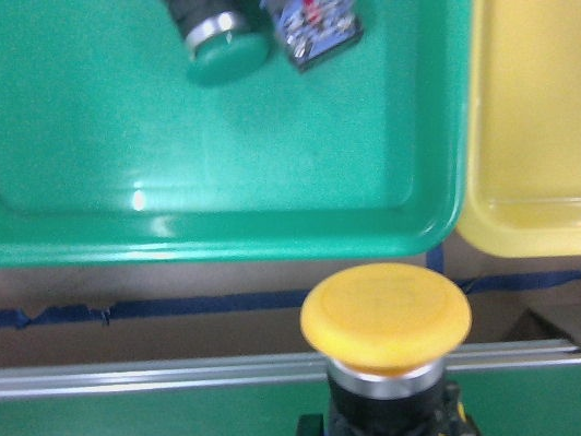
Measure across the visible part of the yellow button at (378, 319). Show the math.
Real span ≈ 4.1 cm
Endpoints: (301, 319), (470, 319)
Apparent span = 470 − 301 = 169 px
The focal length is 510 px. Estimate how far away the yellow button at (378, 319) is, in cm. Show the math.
Distance = focal length × real span ÷ apparent span = 510 × 4.1 ÷ 169 = 12.4 cm
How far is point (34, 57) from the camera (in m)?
0.240
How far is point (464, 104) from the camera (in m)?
0.228
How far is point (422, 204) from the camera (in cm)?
24.9
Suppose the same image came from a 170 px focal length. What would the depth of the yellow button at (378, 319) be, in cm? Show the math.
Distance = focal length × real span ÷ apparent span = 170 × 4.1 ÷ 169 = 4.1 cm
